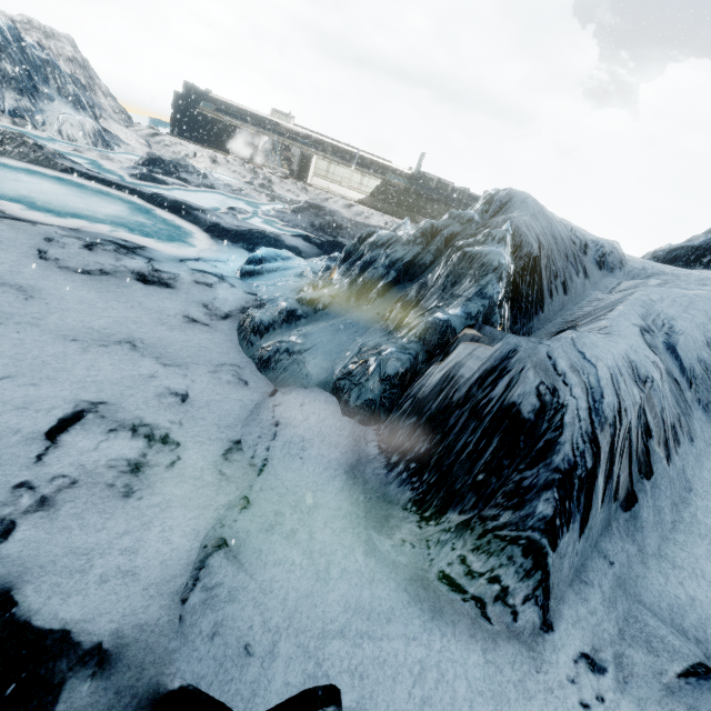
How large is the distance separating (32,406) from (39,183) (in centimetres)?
1483

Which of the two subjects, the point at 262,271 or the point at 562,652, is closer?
the point at 562,652

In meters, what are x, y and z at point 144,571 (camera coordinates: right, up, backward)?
(-2.22, -2.28, -3.75)

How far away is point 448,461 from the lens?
14.5 feet

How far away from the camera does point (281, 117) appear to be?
128 ft

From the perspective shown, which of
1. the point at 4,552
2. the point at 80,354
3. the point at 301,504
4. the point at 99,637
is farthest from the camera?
the point at 80,354

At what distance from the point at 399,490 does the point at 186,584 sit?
2.69 m

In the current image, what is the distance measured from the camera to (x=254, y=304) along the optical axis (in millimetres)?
9977

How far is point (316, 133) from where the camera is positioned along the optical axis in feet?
125

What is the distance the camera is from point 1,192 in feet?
41.1

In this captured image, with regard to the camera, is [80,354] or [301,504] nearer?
[301,504]

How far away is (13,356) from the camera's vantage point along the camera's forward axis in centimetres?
578

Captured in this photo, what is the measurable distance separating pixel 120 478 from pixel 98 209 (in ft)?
47.0

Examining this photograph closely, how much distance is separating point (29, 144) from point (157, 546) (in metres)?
20.9

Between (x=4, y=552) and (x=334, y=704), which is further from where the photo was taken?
(x=4, y=552)

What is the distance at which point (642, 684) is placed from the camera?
297 centimetres

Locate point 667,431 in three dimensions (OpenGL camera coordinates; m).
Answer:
(3.88, -0.95, -4.43)

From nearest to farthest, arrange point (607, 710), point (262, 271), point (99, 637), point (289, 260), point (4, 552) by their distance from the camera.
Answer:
point (607, 710), point (99, 637), point (4, 552), point (262, 271), point (289, 260)

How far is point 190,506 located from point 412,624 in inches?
117

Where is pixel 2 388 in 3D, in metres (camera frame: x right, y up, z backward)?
(-5.13, -0.48, -5.17)

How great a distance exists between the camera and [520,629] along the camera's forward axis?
10.9 feet

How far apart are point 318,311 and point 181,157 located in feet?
75.1

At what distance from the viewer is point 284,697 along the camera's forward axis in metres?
2.97
